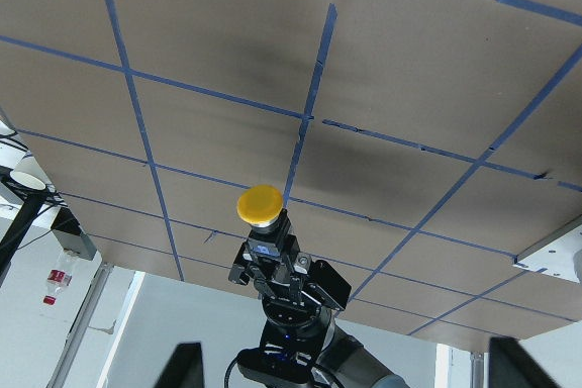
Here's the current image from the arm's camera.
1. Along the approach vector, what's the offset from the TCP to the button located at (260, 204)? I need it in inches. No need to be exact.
10 in
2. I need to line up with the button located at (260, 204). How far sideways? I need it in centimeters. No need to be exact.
6 cm left
